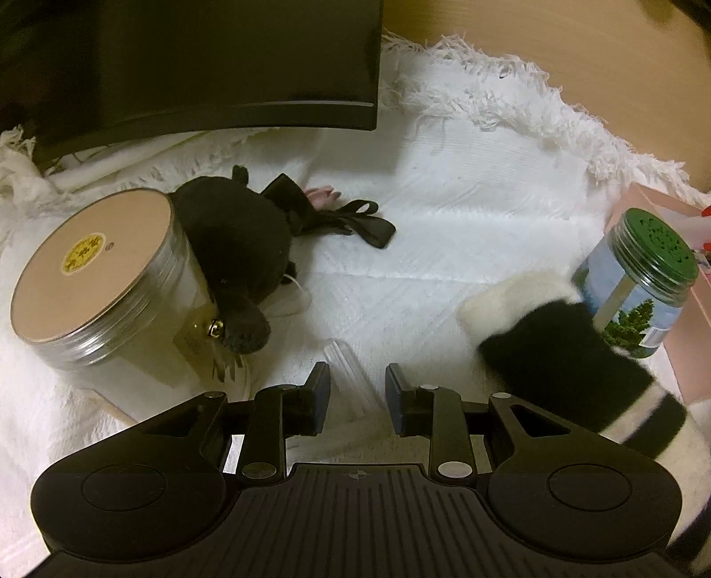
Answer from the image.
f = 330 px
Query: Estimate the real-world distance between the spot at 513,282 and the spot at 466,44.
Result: About 8 in.
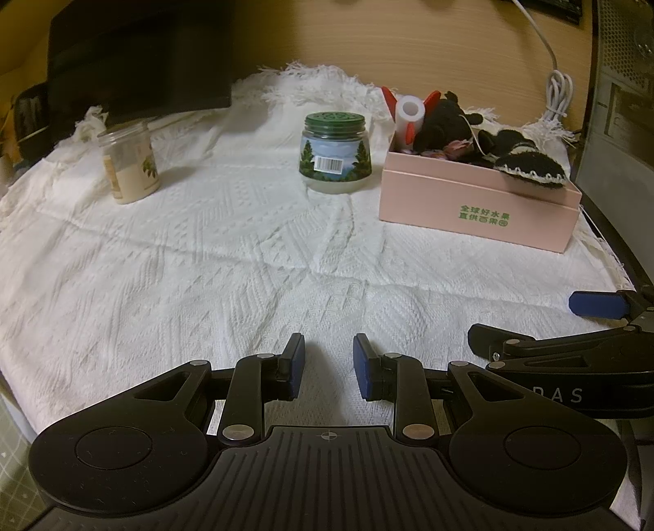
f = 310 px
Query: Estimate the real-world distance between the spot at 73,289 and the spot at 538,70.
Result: About 26 in.
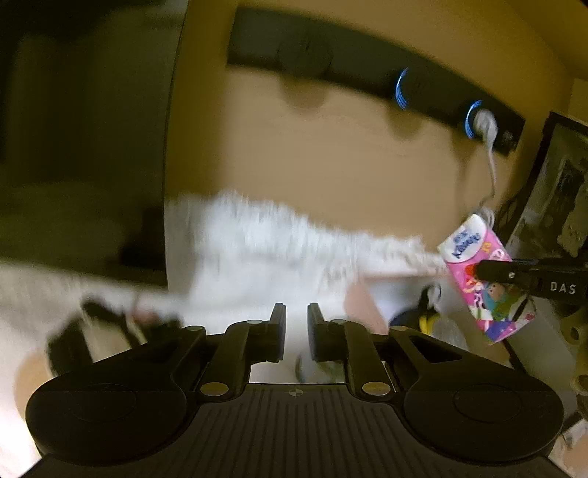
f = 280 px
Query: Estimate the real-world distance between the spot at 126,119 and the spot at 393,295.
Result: About 17 in.
